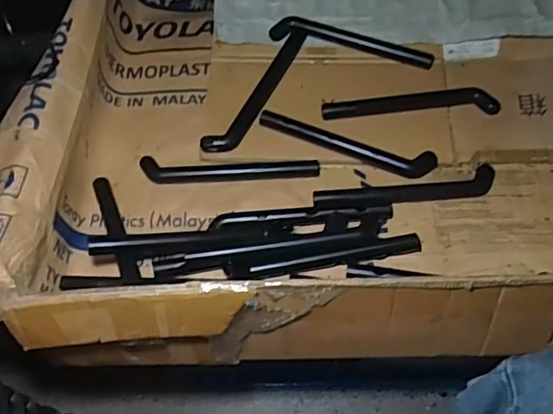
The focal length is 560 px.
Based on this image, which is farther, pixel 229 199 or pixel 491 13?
pixel 491 13

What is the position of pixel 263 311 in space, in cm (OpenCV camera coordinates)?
(-1.3, 10.6, 57.3)

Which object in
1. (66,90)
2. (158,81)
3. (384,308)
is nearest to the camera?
(384,308)

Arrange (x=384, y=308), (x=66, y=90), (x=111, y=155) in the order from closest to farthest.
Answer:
(x=384, y=308)
(x=66, y=90)
(x=111, y=155)

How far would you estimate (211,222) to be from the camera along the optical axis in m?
0.72

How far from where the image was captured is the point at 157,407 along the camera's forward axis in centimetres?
84.9

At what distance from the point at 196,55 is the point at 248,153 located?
19.5 cm

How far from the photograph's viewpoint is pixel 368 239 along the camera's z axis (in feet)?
2.31

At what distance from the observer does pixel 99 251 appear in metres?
0.66

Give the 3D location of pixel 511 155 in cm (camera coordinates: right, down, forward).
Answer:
(31.4, -6.9, 75.5)

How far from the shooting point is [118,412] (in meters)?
0.84

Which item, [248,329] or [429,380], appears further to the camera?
[429,380]

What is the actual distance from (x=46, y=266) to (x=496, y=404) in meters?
0.50

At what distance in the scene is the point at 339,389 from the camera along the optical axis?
33.45 inches

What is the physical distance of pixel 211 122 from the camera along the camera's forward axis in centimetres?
79.7

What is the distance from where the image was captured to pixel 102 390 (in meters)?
0.84

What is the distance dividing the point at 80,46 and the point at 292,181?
0.33 m

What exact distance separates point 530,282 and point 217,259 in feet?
1.12

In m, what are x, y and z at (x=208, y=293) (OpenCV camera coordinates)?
(-0.067, 0.085, 0.554)

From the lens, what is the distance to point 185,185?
76.4cm

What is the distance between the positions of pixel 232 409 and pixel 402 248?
14.38 inches

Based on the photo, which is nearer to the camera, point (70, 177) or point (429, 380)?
point (70, 177)

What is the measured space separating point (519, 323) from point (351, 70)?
42.8 cm
